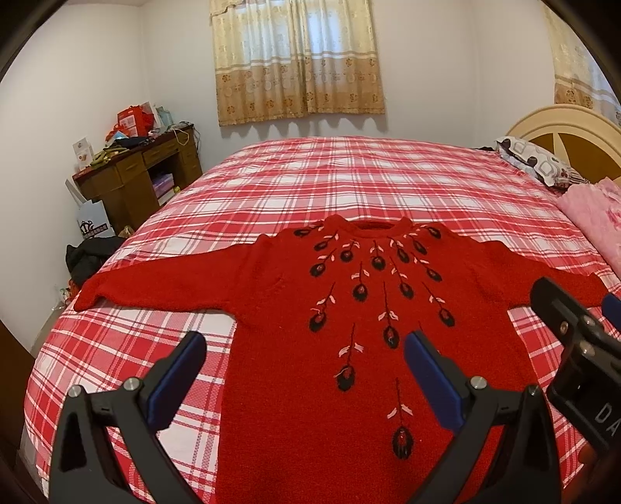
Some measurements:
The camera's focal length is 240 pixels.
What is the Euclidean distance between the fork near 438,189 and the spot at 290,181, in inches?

No fork in view, so I can't say.

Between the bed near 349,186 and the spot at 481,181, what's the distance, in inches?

About 19.5in.

